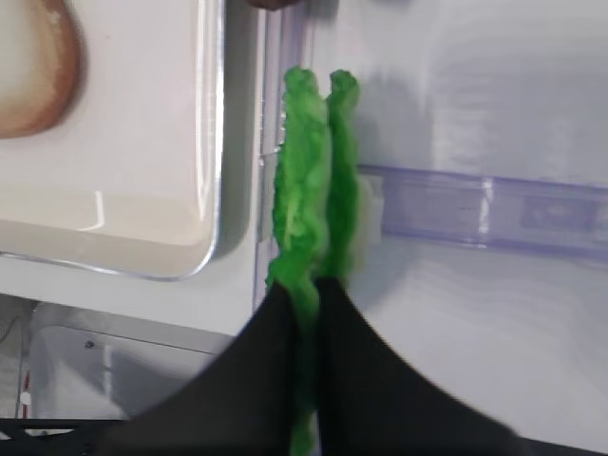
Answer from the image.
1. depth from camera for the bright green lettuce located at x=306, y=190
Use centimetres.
about 10.3 cm
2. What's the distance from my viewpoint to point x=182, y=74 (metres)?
about 0.227 m
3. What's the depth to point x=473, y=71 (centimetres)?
about 20.5 cm
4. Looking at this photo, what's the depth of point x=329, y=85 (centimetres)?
about 21.8 cm
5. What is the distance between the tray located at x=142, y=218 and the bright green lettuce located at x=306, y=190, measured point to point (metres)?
about 0.172 m
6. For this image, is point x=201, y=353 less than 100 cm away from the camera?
yes
